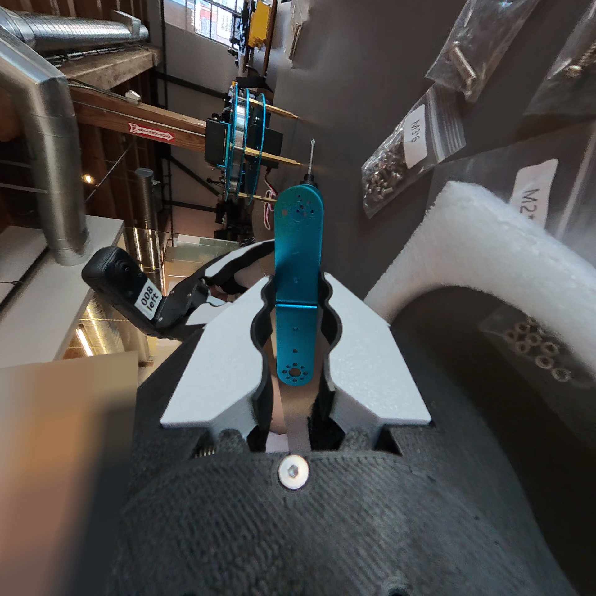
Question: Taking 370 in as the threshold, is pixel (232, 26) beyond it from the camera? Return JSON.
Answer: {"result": false}

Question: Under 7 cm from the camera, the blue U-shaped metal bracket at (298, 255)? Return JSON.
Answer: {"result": false}

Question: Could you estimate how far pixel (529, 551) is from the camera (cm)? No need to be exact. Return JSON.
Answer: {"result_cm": 4}

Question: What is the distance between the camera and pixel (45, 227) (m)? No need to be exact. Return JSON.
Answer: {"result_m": 2.53}

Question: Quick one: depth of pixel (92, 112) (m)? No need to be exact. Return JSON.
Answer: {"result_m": 2.60}

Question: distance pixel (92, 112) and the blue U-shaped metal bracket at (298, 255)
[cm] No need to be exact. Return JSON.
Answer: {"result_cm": 379}

